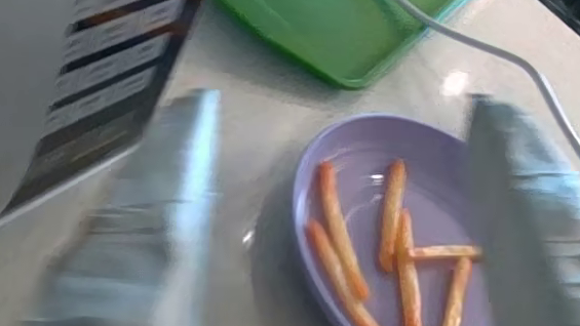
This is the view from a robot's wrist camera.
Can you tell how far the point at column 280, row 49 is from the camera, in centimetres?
Depth: 47.8 centimetres.

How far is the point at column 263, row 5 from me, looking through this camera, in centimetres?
About 51.7 centimetres from the camera.

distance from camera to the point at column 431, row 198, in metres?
Around 0.465 metres.

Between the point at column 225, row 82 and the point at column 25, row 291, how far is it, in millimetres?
About 207 millimetres apart.

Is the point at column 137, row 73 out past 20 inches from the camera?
No

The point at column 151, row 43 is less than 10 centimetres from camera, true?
No

